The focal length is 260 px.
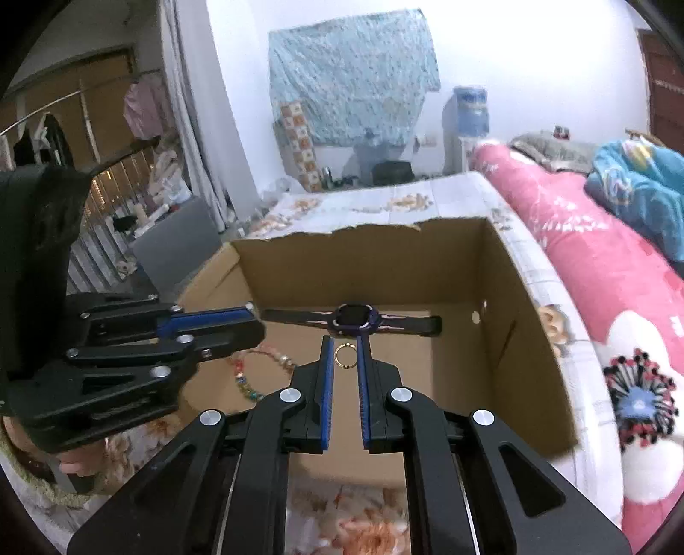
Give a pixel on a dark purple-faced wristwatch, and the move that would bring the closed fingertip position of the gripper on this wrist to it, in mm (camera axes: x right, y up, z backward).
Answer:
(352, 321), offset (2, -10, -167)

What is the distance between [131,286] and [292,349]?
2107mm

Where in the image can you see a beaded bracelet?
(257, 376)

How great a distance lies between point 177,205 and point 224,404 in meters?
1.577

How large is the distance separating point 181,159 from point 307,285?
1952mm

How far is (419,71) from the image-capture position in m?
1.454

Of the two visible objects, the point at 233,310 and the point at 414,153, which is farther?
the point at 414,153

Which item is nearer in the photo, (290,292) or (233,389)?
(233,389)

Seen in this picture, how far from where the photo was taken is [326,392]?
85 millimetres

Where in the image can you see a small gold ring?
[344,355]

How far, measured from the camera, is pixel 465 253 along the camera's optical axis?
10.10 inches

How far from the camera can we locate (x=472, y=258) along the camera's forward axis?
0.257m

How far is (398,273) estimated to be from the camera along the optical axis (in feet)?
0.950

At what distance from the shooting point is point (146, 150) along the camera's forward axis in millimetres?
1834

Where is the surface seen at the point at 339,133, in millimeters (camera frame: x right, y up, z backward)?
(-84, 1206, -1914)

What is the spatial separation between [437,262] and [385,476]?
217 mm

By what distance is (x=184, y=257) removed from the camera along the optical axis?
56.32 inches

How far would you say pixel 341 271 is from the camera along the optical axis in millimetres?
302

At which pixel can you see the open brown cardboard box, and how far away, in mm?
(534, 341), 132 mm

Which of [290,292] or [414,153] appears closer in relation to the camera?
[290,292]

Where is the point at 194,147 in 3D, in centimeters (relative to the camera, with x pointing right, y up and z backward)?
(-110.1, 94.4, -145.1)
